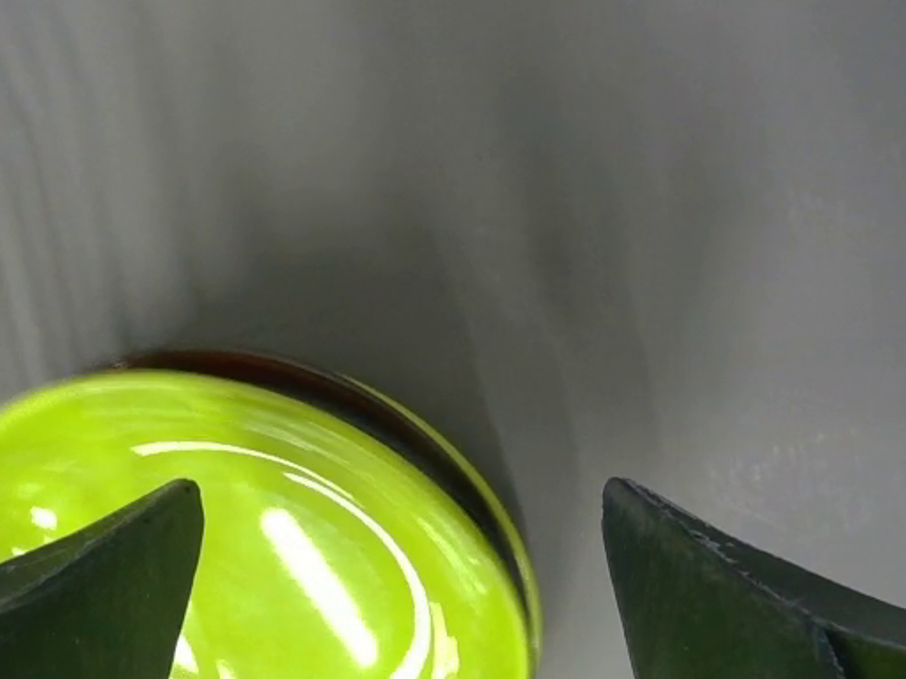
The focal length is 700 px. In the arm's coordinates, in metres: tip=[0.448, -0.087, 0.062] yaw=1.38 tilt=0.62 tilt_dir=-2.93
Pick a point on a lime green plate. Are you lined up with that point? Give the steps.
Lime green plate: at (353, 660)
Where the gripper would land if lowered straight down: (413, 476)
Gap right in the image ~ -0.020 m
Gap up in the image ~ -0.062 m
Image right, in the arm's axes = (cos(yaw), sin(yaw)) = (cos(1.38), sin(1.38)) = (0.190, 0.982)
Image up, in the arm's axes = (-sin(yaw), cos(yaw)) = (-0.982, 0.190)
Move = gap right * image right + gap up * image up = -0.020 * (0.190, 0.982) + (-0.062) * (-0.982, 0.190) = (0.057, -0.031) m
New position = tip + move = (0.448, -0.087) + (0.057, -0.031) = (0.505, -0.118) m
Length of the move = sqrt(0.057**2 + (-0.031)**2) = 0.065 m
Lined up (within 0.02 m)? 0.065 >= 0.02, so no
